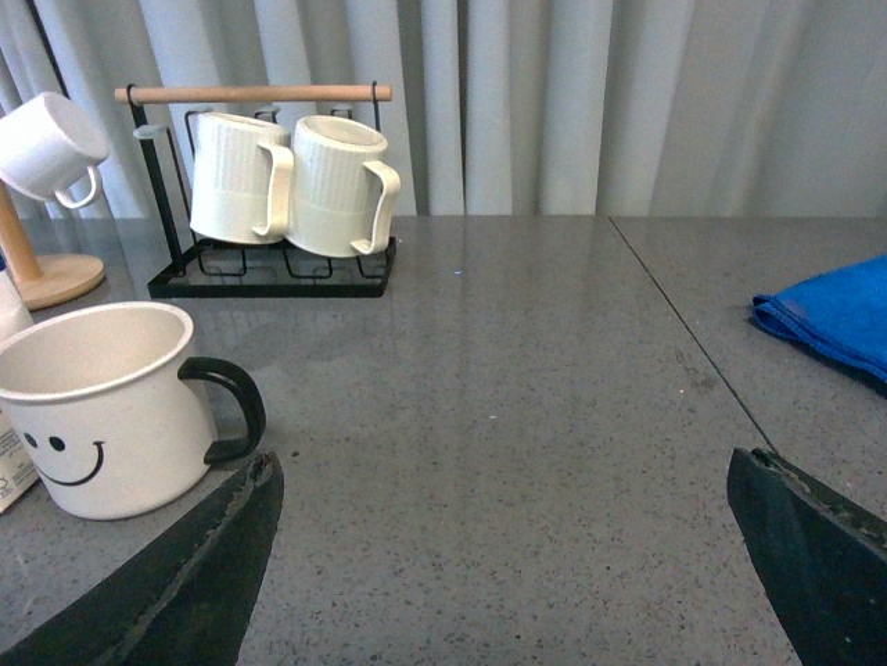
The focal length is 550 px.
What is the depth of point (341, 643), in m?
0.232
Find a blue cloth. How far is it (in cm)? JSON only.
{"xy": [833, 311], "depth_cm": 42.8}
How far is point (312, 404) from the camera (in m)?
0.378
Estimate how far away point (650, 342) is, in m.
0.446
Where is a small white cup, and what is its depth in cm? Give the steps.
Location: (244, 158)
Edges: (238, 242), (247, 118)
Span in the image = √((247 - 238)² + (242 - 118)²) = 124 px
Actual span ≈ 10.1 cm
Depth = focal length · actual span / span in the image = 550 · 10.1 / 124 = 44.8 cm
